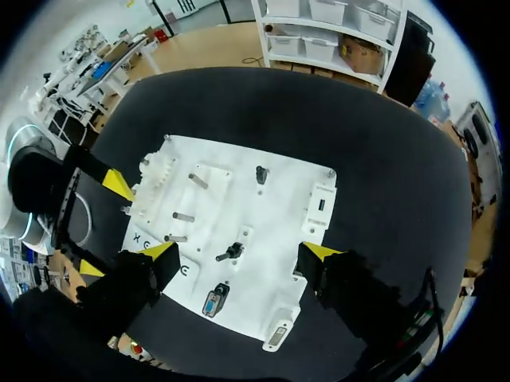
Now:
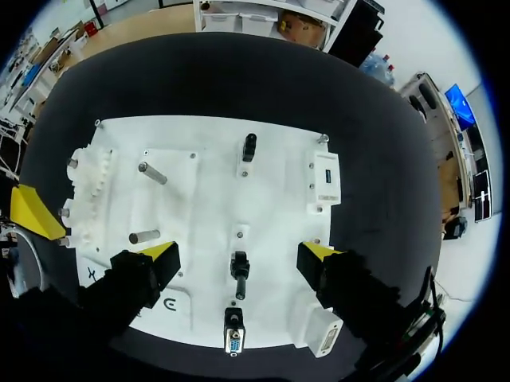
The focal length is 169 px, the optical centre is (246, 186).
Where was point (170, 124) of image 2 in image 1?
[218, 148]
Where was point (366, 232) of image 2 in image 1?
hidden
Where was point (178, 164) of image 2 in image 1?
[217, 178]
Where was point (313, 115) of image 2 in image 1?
[331, 152]
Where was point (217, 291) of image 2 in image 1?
[218, 270]
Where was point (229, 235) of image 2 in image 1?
[239, 232]
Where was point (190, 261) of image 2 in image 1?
[209, 242]
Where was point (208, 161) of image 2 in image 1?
[238, 179]
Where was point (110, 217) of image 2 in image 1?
[164, 202]
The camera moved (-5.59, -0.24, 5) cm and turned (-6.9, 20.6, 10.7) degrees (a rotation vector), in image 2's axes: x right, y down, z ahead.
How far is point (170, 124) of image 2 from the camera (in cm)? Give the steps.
Same point in image 1: (218, 148)
Lens distortion: too large to triangulate
Estimated depth ~ 15.4 cm
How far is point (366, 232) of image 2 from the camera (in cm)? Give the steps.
Same point in image 1: hidden, so can't triangulate
Estimated depth ~ 16.1 cm
